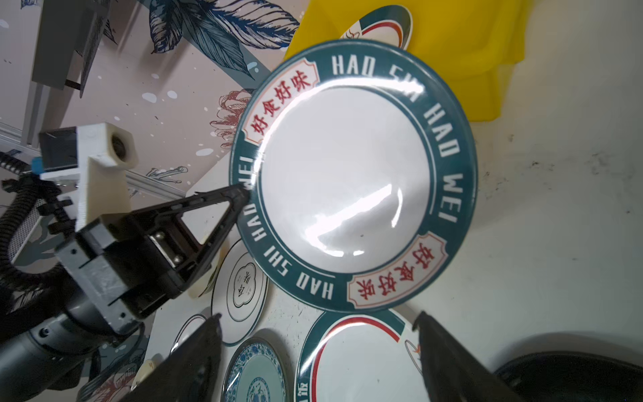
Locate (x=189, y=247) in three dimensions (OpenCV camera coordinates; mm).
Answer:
(-104, 36, 180)

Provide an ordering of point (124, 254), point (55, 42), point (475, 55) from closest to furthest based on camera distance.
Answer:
point (124, 254), point (475, 55), point (55, 42)

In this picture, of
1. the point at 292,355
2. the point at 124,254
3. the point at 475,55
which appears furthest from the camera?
the point at 292,355

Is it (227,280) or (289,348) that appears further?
(227,280)

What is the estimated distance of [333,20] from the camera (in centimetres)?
47.7

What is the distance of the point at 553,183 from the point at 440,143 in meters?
0.145

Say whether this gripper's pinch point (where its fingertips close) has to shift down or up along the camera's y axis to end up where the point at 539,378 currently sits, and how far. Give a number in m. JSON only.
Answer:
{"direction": "down", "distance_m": 0.068}

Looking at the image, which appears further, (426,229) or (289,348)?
(289,348)

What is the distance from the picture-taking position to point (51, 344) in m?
0.148

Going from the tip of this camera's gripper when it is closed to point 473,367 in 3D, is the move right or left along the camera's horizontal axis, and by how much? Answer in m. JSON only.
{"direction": "right", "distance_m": 0.045}

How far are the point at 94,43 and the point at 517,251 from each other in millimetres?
629

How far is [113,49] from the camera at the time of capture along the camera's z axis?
50.9cm

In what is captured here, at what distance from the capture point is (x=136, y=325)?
13.9 cm

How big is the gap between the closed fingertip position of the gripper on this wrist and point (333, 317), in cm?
20.6

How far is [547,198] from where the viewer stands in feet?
0.646

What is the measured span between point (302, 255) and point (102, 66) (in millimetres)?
697

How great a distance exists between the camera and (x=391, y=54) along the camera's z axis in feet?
0.455

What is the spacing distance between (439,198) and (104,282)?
0.209m

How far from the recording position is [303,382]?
0.276m

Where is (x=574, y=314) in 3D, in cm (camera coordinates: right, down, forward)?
(18.9, 8.0, 16.7)

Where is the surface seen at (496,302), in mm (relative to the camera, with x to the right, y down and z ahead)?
(154, 84, 196)

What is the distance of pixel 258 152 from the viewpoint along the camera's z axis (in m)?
0.189

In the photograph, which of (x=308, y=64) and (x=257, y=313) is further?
(x=257, y=313)

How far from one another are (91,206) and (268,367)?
0.974ft

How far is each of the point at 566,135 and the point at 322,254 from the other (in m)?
0.240

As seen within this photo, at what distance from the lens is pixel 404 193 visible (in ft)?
0.507

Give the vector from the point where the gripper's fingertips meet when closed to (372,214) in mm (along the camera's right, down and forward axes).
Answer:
(38, -40, 68)
